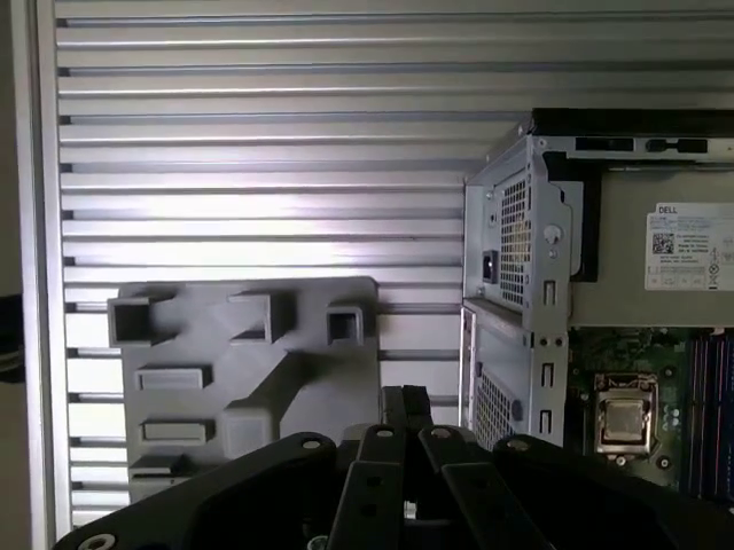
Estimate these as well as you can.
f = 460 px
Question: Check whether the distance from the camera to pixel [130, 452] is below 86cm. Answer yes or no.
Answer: Yes.

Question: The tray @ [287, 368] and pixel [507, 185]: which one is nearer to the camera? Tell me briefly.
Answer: Between the tray @ [287, 368] and pixel [507, 185], the one that comes first in depth is pixel [507, 185].

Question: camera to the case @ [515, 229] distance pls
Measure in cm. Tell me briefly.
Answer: The distance between the lens and the case @ [515, 229] is 27.7cm.

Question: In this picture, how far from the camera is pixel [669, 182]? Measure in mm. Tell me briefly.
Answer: Relative to the camera, pixel [669, 182] sits at a depth of 216mm.

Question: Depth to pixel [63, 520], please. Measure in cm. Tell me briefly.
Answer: In this image, the depth of pixel [63, 520] is roughly 39.7cm.

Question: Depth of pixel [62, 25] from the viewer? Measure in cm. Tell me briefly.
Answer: Seen from the camera, pixel [62, 25] lies at a depth of 37.5cm.

